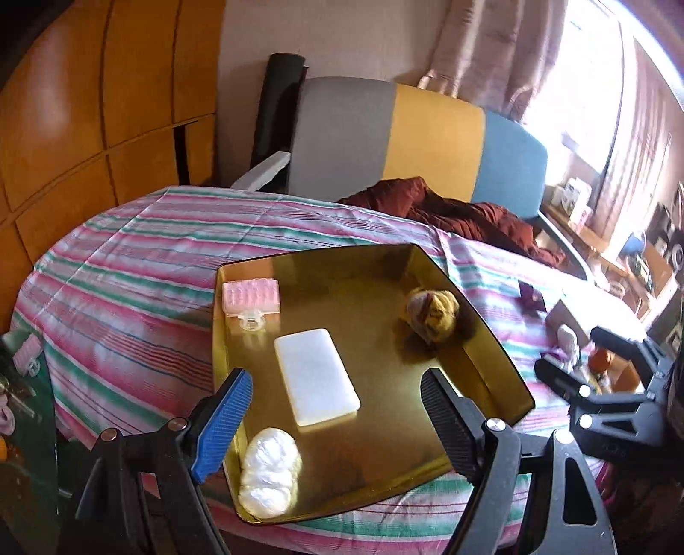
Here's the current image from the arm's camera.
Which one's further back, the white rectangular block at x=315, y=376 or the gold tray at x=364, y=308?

gold tray

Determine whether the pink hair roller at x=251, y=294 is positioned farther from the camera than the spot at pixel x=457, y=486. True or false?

True

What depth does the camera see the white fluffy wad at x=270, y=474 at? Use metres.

0.156

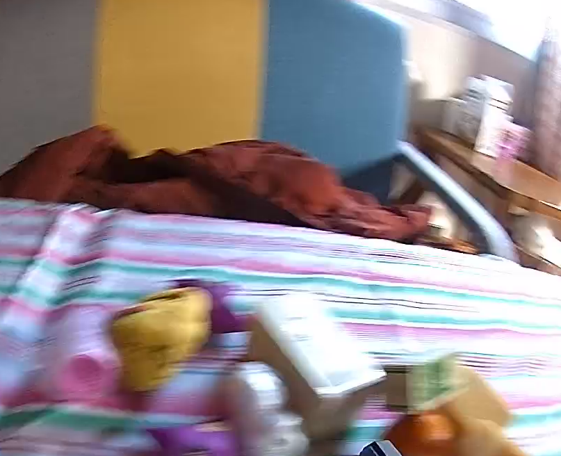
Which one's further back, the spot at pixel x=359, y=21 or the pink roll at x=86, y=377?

spot at pixel x=359, y=21

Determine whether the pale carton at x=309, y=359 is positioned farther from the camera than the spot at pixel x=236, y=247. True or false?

False

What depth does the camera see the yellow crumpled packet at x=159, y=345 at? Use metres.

0.247

